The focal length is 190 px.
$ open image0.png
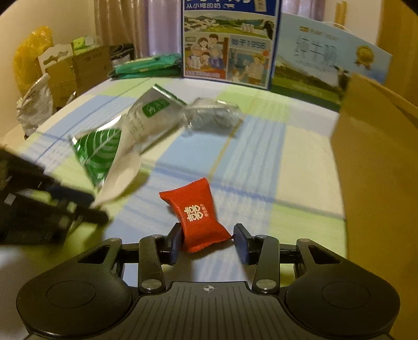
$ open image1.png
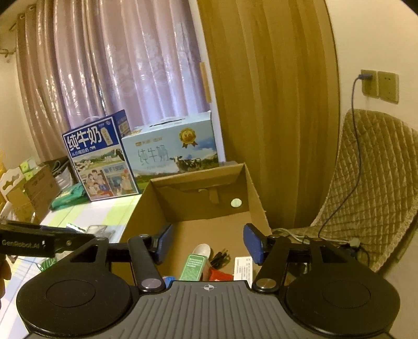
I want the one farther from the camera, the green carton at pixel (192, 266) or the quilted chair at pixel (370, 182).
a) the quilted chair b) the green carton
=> a
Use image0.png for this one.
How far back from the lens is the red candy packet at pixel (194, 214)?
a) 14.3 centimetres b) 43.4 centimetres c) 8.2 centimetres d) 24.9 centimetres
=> a
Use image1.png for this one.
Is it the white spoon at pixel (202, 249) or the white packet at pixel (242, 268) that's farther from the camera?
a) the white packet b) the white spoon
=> b
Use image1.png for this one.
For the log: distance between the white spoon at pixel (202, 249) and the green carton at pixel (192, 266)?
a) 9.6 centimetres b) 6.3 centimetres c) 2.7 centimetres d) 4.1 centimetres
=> a
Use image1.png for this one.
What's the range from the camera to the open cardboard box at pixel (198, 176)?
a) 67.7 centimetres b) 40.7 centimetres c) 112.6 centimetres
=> b
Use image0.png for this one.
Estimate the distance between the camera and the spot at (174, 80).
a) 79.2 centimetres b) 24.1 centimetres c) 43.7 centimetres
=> c
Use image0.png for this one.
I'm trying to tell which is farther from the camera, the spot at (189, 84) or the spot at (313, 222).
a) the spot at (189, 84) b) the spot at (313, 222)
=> a
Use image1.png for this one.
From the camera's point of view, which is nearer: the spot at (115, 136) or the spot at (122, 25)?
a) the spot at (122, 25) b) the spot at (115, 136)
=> b
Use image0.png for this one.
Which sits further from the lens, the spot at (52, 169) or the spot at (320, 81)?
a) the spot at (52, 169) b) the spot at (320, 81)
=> b
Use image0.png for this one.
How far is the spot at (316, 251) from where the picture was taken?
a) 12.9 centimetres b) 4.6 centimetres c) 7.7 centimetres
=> c
